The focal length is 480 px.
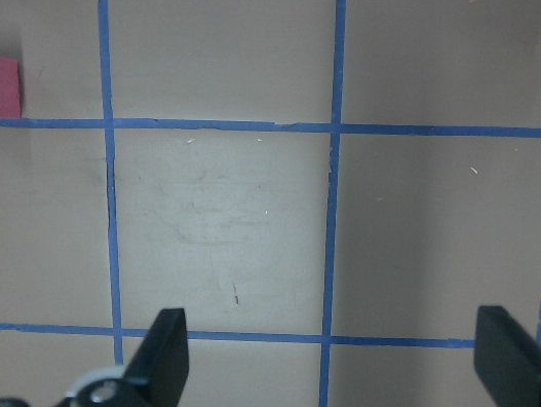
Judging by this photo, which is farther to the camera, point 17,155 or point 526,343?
point 17,155

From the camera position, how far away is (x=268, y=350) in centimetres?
55.2

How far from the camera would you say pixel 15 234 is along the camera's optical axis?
0.549 meters

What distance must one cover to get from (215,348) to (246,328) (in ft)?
0.149

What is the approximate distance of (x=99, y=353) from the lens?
570mm

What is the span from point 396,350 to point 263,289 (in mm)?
168

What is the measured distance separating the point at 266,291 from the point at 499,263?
0.845ft

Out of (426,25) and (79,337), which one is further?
(79,337)

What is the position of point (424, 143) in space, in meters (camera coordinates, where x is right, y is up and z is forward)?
(0.161, 0.063, 0.493)

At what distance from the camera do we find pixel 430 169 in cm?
49.7

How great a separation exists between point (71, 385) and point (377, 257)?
0.388 m

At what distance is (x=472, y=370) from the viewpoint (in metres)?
0.538

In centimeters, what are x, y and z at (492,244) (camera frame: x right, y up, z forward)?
(24.0, -4.4, 50.8)

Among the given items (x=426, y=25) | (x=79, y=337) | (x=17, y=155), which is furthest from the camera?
(x=79, y=337)

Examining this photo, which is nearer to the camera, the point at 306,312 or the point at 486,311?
the point at 486,311

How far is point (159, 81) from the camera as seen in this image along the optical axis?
503 millimetres

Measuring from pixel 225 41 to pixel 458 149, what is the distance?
0.265 metres

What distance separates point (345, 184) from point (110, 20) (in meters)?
0.294

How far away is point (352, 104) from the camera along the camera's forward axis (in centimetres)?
49.1

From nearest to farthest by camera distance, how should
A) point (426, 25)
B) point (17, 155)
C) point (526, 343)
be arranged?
point (526, 343) < point (426, 25) < point (17, 155)

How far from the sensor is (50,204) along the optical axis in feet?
1.766

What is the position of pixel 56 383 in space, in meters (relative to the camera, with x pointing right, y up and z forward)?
(-0.252, -0.213, 0.582)

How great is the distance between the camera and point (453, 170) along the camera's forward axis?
0.496m
